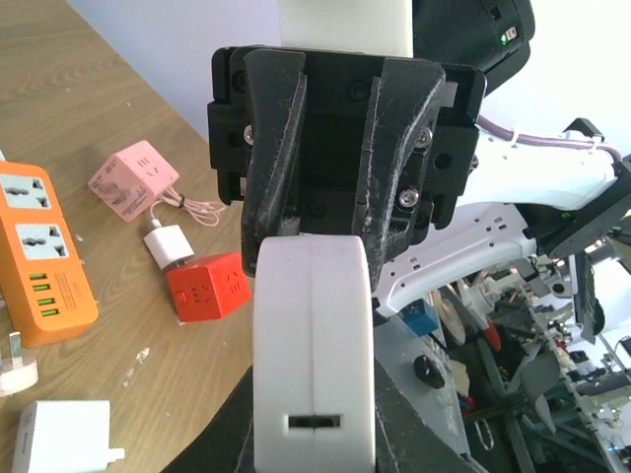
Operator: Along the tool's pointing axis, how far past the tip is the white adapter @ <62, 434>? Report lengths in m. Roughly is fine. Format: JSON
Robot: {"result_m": 0.11}
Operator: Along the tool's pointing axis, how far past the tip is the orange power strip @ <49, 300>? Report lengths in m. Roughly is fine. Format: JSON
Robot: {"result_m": 0.18}
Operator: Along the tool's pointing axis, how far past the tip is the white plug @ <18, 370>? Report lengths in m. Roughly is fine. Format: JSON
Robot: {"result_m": 0.12}
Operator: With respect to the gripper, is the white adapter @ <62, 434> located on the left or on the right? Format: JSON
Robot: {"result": "left"}
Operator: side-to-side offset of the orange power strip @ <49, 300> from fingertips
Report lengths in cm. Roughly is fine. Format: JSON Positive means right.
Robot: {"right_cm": -21}
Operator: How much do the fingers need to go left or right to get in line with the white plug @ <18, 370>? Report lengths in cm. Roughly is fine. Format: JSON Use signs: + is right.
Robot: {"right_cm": -20}
